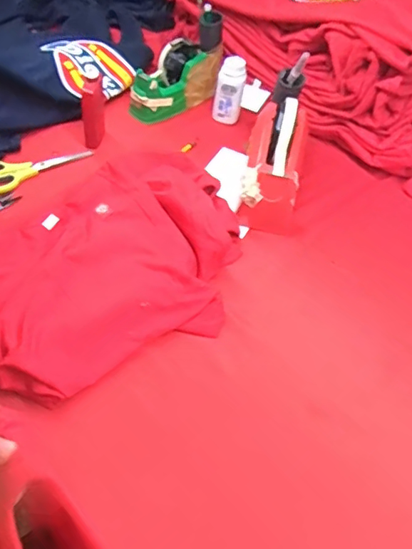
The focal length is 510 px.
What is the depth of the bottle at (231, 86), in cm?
83.8
